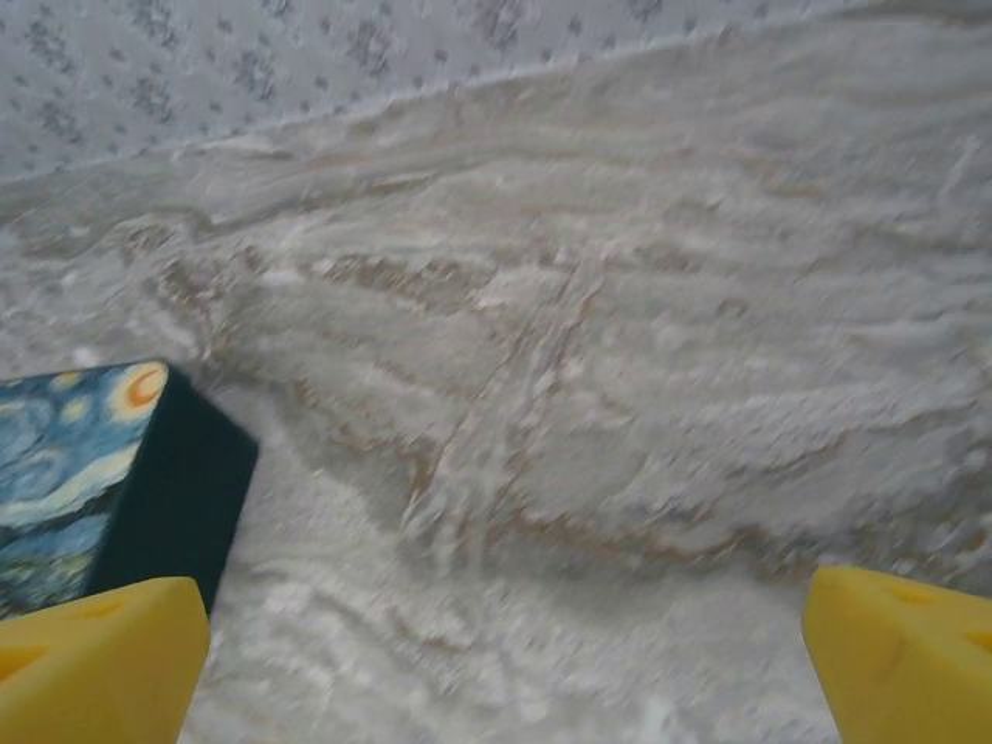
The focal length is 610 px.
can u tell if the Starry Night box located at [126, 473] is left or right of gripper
left

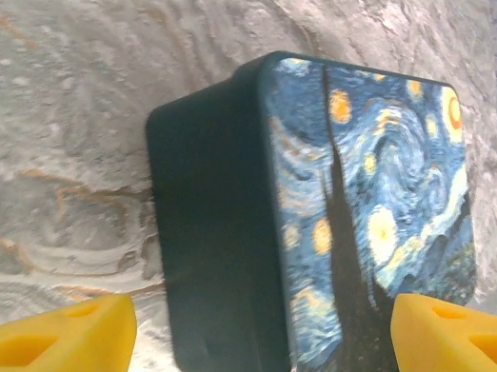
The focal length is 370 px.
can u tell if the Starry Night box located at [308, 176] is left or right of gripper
right

